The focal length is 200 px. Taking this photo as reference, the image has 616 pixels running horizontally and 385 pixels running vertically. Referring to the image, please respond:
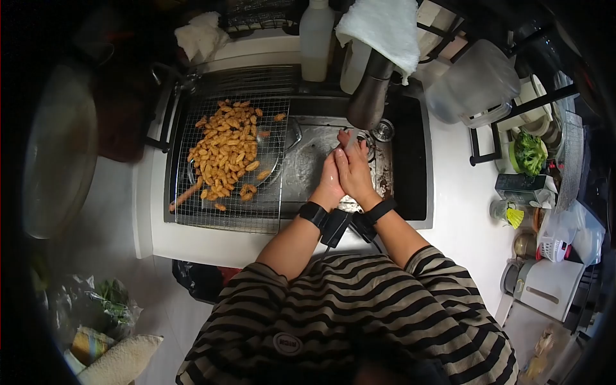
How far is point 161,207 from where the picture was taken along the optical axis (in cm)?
41.9

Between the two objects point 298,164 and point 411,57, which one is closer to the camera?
point 411,57

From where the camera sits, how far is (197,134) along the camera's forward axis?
42.0cm

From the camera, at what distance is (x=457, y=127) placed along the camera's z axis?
467 mm

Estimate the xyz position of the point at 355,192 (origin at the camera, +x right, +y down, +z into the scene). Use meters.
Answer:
(0.062, -0.022, 0.374)

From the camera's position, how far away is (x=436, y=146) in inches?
18.48

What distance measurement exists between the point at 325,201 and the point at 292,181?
28.0 cm

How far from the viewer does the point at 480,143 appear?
0.450 meters

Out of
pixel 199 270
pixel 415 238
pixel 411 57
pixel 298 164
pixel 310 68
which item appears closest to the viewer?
pixel 411 57

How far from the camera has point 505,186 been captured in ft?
1.451

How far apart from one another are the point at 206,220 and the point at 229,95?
334mm

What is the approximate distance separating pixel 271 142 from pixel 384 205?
1.282 feet

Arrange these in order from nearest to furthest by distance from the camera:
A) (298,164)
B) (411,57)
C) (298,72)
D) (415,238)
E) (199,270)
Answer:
(411,57) → (415,238) → (298,72) → (199,270) → (298,164)

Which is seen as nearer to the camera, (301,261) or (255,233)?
(301,261)

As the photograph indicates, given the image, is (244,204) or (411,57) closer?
(411,57)

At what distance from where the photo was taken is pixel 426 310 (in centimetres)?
19.6

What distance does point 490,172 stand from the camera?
48.6 centimetres

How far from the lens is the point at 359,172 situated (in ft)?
1.197

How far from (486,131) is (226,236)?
83.6cm

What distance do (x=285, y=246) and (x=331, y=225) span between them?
0.296 feet

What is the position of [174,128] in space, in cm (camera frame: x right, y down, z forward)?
(-42.3, -21.8, 41.7)

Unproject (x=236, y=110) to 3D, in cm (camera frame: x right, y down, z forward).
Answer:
(-21.3, -23.3, 42.0)

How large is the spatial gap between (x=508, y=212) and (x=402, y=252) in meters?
0.472
